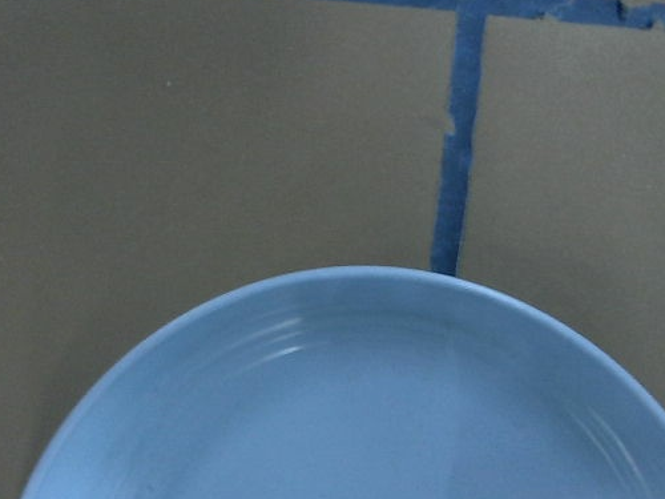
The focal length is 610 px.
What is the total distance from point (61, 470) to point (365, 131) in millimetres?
132

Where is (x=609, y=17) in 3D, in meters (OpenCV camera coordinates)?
(0.089, -0.075, 0.195)

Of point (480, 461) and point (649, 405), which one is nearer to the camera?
point (649, 405)

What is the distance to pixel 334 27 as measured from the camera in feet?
0.659

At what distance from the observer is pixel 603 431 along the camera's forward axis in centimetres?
16.8

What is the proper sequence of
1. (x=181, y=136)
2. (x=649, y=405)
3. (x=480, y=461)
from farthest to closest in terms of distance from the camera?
(x=181, y=136), (x=480, y=461), (x=649, y=405)

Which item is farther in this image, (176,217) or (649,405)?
(176,217)

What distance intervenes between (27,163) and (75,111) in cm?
2.3

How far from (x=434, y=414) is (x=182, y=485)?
0.254ft

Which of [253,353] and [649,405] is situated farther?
[253,353]

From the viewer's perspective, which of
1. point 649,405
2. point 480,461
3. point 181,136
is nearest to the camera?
point 649,405

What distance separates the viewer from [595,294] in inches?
7.30

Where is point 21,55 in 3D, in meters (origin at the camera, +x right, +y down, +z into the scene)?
(-0.104, -0.065, 0.208)

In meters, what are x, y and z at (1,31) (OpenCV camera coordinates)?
(-0.111, -0.074, 0.209)

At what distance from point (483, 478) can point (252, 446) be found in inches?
2.71

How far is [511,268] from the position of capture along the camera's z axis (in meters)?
0.188

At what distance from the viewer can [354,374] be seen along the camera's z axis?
184 mm

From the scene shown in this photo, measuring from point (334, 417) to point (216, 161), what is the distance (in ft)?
0.290

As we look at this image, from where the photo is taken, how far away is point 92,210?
200mm

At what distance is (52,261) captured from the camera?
0.199 meters

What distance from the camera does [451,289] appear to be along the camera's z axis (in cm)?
16.6

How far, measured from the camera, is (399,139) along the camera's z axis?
7.69 inches

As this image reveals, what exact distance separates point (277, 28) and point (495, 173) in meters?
0.085
